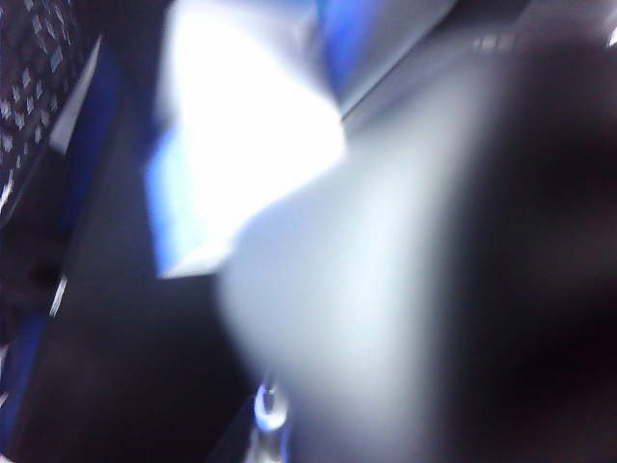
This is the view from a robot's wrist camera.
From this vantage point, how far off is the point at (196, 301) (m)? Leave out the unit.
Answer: 0.38
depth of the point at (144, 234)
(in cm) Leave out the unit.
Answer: 40
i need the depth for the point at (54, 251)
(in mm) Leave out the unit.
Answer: 462
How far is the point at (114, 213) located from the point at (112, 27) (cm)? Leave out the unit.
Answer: 26
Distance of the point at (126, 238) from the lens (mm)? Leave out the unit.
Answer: 399
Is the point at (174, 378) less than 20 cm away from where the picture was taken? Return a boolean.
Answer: False
